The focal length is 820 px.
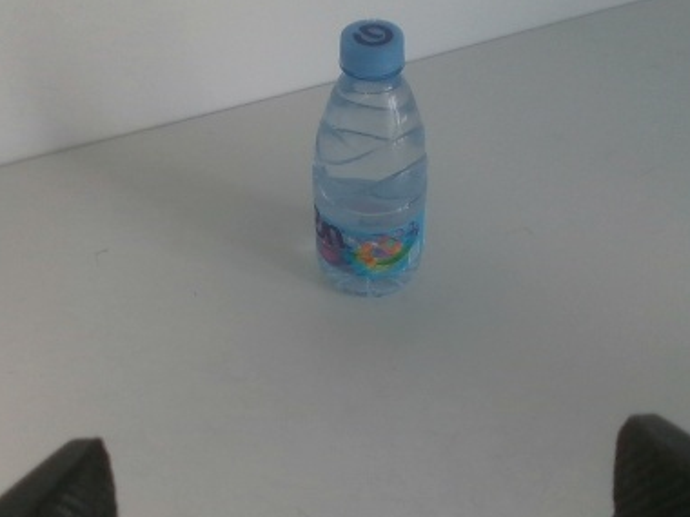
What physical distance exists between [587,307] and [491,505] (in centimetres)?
14.7

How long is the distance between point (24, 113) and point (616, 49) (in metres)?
0.466

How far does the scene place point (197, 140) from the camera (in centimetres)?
61.8

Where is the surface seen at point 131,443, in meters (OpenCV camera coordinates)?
(-0.111, 0.097, 0.428)

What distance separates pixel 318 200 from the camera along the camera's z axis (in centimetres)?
46.4

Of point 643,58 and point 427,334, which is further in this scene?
point 643,58

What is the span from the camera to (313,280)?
510 millimetres

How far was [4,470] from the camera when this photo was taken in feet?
1.374

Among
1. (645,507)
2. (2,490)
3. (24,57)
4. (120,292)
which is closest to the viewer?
(645,507)

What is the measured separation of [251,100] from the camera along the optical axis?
0.649 m

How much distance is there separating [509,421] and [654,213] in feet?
0.651

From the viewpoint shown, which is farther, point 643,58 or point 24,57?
point 643,58

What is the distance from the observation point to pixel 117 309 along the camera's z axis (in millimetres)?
497

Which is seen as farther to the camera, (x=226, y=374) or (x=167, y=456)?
(x=226, y=374)

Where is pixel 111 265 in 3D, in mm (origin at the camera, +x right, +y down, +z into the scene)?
(-148, 5, 523)

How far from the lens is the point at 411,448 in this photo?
42.1 centimetres

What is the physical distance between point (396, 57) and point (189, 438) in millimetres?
222

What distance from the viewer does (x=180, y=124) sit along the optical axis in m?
0.633

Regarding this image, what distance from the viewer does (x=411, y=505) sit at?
0.399 metres

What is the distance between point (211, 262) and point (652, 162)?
314 mm

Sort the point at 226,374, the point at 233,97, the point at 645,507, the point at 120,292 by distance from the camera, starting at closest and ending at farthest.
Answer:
the point at 645,507 < the point at 226,374 < the point at 120,292 < the point at 233,97

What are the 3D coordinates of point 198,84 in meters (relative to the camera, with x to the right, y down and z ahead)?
(-0.109, -0.130, 0.619)

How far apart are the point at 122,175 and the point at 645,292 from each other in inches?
14.20
